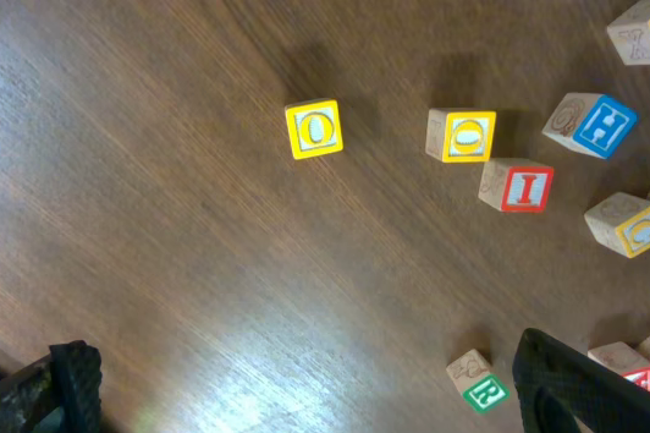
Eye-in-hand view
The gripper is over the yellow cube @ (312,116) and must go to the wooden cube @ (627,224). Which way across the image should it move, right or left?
right
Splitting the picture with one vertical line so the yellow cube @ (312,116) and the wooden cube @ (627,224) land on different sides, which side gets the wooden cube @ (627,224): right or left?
right
